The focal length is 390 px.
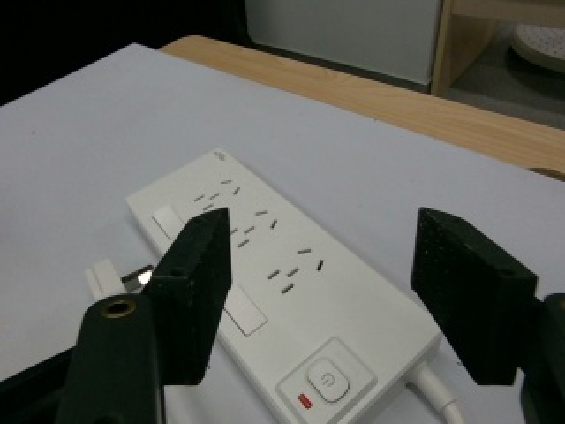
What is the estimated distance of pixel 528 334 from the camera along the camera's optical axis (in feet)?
0.228

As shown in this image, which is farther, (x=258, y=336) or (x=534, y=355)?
(x=258, y=336)

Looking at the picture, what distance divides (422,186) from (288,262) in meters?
0.128

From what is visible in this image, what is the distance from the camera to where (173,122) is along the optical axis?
1.297 feet

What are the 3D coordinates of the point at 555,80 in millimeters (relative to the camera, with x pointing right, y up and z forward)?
(1021, 493, 1407)

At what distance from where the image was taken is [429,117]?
378 millimetres

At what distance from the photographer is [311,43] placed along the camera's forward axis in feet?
5.185

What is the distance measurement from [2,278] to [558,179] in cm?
42.5

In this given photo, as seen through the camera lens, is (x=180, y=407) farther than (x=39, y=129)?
No

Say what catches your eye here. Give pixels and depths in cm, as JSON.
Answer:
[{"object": "strip", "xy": [286, 265], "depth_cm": 21.9}]

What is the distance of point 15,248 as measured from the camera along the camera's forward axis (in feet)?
0.971

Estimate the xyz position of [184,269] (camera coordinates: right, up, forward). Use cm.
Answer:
(-1.9, -1.1, 7.5)

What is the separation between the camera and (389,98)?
411 mm

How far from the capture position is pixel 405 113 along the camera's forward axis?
1.268 feet

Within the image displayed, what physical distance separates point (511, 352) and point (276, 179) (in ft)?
0.818

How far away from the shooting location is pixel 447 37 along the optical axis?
1250mm

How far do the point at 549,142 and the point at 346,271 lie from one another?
250mm
